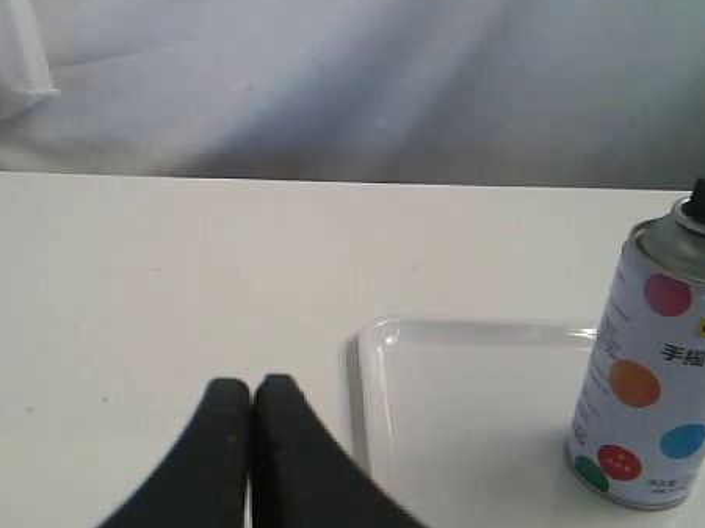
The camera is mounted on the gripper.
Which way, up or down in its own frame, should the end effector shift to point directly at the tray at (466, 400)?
It's down in the gripper's frame.
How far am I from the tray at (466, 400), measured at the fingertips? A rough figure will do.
Something like 14 inches.
